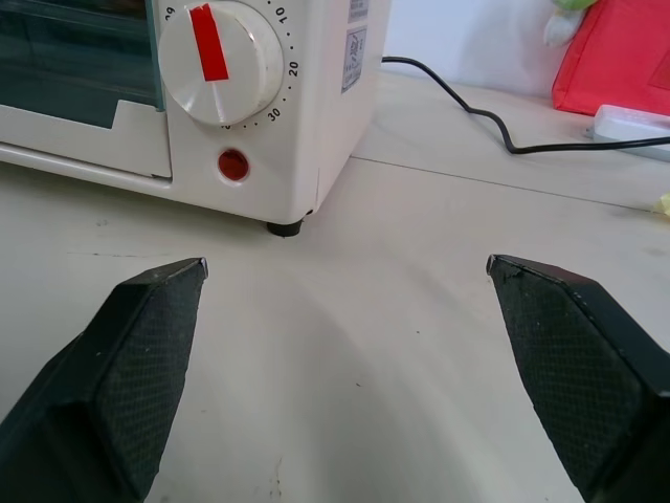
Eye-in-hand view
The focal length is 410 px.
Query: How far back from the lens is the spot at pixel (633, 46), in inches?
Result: Somewhere near 18.3in.
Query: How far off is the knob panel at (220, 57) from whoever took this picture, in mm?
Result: Depth: 141mm.
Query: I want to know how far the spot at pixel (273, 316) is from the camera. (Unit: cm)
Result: I'd say 16.1cm.
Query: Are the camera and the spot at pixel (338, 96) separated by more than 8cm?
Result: Yes.
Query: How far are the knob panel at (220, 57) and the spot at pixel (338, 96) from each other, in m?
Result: My estimate is 0.065m.
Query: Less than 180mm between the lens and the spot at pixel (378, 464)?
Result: Yes.
